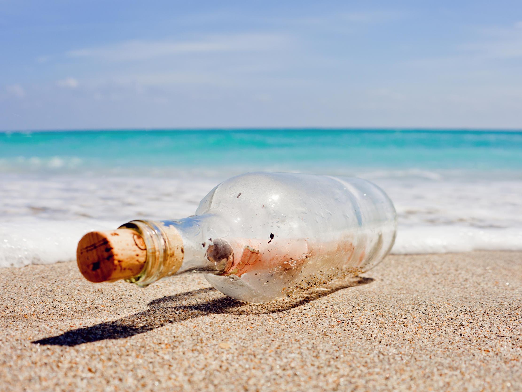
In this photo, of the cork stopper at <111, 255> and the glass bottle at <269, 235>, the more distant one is the glass bottle.
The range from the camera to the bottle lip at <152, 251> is 0.314 meters.
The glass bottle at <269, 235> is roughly 0.074 meters across.
